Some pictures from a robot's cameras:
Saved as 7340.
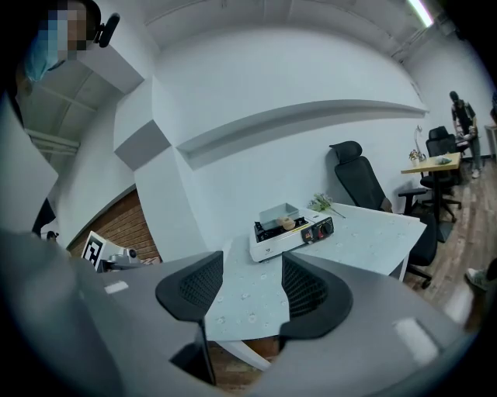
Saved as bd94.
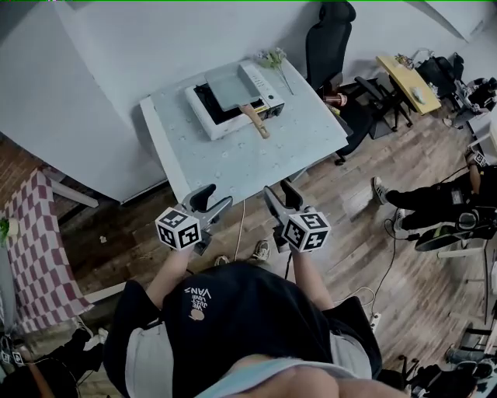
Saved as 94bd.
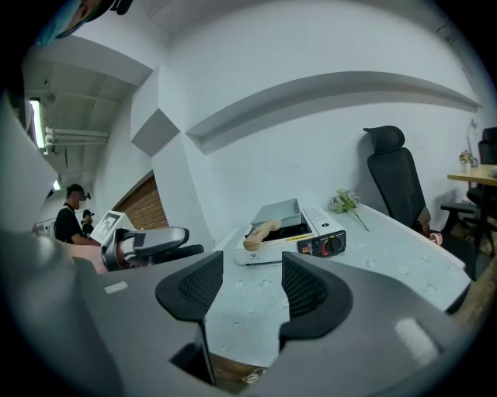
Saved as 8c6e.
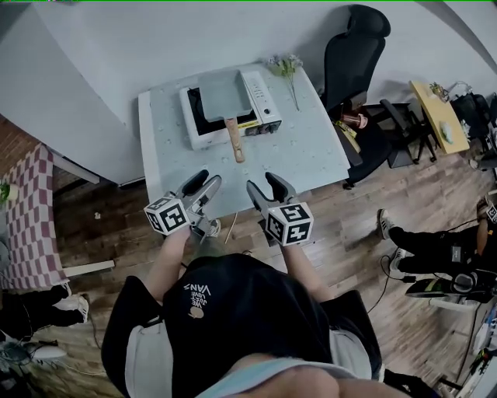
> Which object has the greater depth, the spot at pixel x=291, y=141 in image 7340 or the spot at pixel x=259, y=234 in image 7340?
spot at pixel x=291, y=141 in image 7340
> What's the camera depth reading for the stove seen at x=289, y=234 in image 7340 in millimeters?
399
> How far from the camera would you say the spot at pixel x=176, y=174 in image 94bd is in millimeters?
680
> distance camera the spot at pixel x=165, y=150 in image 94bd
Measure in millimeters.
678
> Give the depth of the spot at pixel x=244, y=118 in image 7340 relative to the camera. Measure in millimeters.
643
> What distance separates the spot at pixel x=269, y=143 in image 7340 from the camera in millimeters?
794
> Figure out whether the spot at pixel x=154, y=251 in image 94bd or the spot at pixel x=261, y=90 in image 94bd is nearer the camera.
spot at pixel x=154, y=251 in image 94bd
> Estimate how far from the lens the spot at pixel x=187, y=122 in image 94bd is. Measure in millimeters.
619
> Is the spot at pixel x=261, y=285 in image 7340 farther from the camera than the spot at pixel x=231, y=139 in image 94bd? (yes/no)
no
